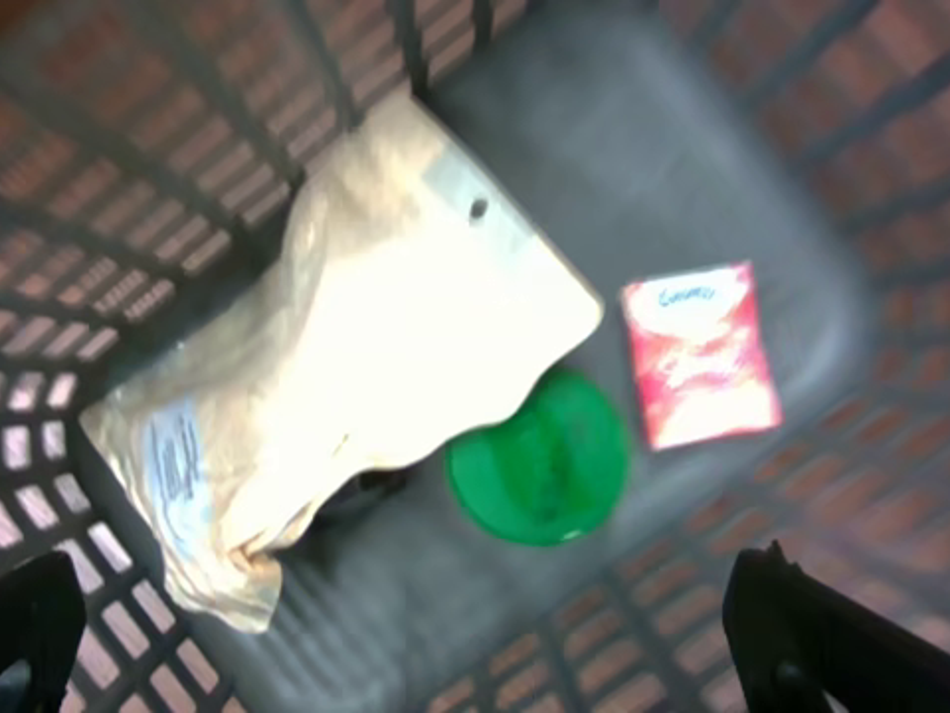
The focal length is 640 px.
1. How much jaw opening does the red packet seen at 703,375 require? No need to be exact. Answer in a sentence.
For the red packet seen at 703,375, the width is 0.05 meters.
